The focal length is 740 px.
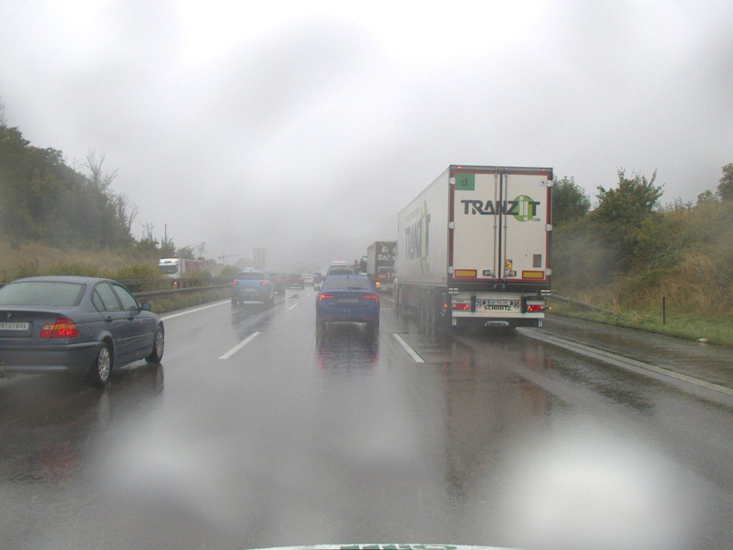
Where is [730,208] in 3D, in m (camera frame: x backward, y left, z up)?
(-32.44, -15.90, 2.78)

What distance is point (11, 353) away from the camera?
8.53 meters

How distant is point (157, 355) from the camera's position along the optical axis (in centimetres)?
1216

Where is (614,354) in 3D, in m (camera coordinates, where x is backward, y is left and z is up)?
(-14.47, -4.82, -1.48)

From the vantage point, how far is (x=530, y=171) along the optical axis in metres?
18.2

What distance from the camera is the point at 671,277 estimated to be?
29788 millimetres

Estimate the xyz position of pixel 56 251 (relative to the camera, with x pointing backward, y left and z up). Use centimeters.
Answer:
(-874, 368, 27)

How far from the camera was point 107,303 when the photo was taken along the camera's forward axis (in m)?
8.93

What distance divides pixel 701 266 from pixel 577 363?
1238cm

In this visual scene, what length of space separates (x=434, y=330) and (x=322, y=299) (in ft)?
10.5

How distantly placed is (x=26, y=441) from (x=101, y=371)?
1.07 metres

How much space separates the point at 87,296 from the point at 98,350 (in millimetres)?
690

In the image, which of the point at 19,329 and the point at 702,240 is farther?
the point at 702,240

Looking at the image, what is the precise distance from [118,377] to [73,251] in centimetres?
151

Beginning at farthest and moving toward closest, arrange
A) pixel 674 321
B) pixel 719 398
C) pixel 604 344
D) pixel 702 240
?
pixel 702 240 > pixel 674 321 > pixel 604 344 > pixel 719 398

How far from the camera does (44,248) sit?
338 inches

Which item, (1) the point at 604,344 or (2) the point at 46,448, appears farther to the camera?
(1) the point at 604,344

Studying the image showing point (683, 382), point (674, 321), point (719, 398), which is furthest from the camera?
point (674, 321)

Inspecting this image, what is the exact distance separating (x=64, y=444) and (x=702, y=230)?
2989 cm

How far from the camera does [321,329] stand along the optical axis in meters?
19.4

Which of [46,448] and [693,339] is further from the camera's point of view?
[693,339]

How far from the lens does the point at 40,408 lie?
8.51 m

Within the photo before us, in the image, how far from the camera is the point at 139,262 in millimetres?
27448
